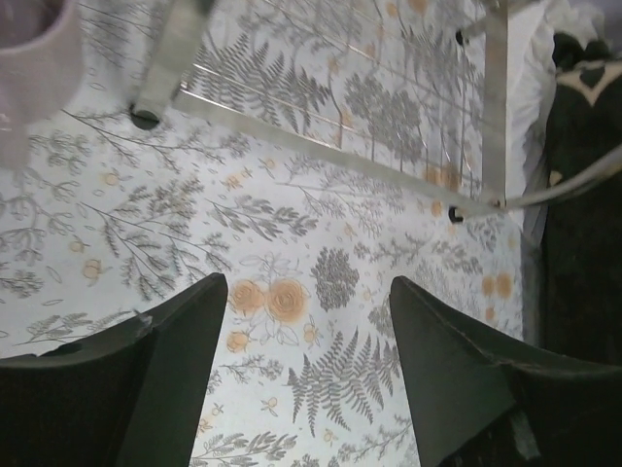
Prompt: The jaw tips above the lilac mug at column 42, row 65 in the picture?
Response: no

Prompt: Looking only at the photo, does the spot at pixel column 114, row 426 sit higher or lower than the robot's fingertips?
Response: lower

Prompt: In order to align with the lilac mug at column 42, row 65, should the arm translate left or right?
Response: left

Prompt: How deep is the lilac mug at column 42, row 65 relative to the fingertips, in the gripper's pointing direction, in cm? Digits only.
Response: 12.0

